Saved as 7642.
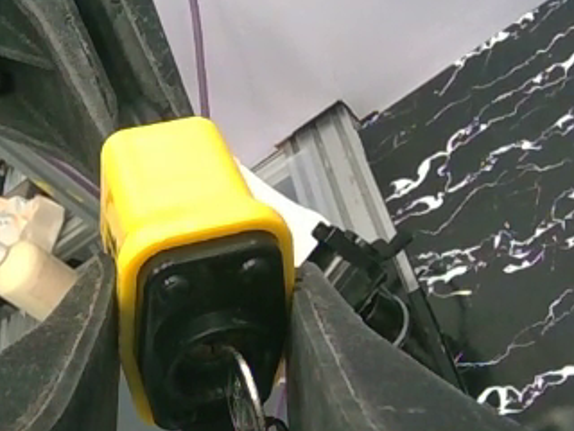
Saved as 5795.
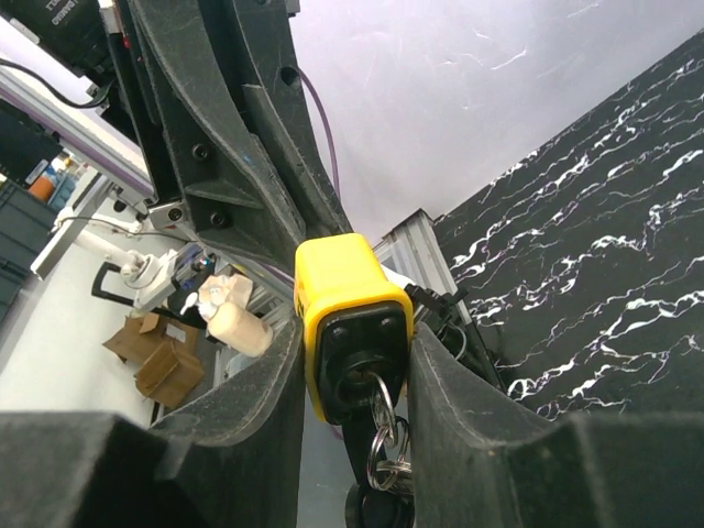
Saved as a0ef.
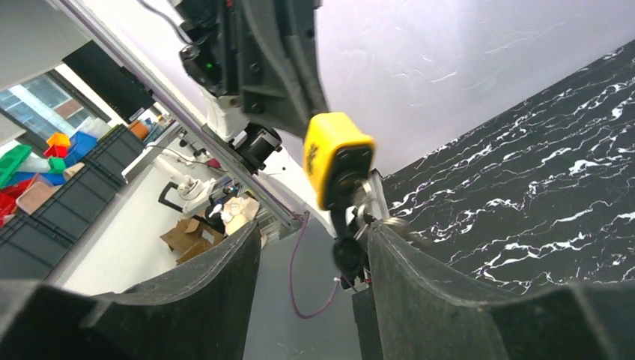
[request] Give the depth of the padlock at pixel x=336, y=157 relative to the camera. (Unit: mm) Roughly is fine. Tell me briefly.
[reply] I'd say 166 millimeters.
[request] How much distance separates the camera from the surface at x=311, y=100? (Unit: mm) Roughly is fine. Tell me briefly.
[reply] Around 213 millimeters.
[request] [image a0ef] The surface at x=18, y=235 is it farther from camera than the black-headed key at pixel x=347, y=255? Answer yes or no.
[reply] yes
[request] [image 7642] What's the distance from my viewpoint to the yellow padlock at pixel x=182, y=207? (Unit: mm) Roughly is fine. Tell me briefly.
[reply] Roughly 123 millimeters.
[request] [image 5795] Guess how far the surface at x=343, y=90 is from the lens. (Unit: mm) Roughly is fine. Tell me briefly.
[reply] About 752 millimeters from the camera.
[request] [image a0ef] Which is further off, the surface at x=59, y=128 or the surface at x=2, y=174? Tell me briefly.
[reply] Looks like the surface at x=59, y=128.
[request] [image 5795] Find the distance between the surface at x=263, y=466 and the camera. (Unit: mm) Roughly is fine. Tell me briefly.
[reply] Approximately 81 millimeters.
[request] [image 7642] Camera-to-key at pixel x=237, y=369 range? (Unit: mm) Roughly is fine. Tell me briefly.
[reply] Roughly 125 millimeters.
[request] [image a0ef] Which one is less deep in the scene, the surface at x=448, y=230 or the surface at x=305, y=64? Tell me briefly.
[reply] The surface at x=305, y=64 is nearer the lens.
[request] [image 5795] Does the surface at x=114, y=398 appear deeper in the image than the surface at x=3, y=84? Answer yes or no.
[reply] yes
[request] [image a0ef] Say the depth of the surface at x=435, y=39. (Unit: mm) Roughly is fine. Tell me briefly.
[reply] About 725 millimeters.
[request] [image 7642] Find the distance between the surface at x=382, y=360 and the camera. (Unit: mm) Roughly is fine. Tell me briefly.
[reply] Its depth is about 97 millimeters.
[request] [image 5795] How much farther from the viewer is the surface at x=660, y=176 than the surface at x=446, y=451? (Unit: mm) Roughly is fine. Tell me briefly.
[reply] Close to 541 millimeters.
